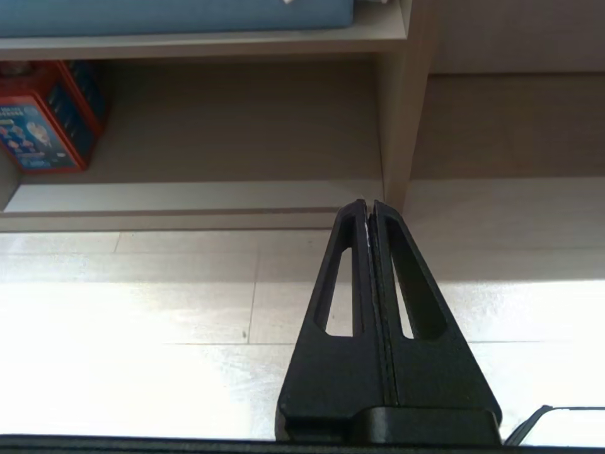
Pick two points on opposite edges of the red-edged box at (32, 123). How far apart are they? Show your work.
Actual size ~ 17.0 cm
Edges: (4, 148), (69, 93)
Apparent size = sqrt((69 - 4)**2 + (148 - 93)**2) = 85 px
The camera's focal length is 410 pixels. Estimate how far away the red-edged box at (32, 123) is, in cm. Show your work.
Depth = focal length * actual size / apparent size = 410 * 17.0 / 85 = 82.0 cm
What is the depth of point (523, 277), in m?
0.803
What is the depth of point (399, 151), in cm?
69.7
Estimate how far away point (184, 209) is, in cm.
83.1
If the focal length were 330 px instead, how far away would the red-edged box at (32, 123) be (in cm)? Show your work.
Depth = focal length * actual size / apparent size = 330 * 17.0 / 85 = 66.0 cm
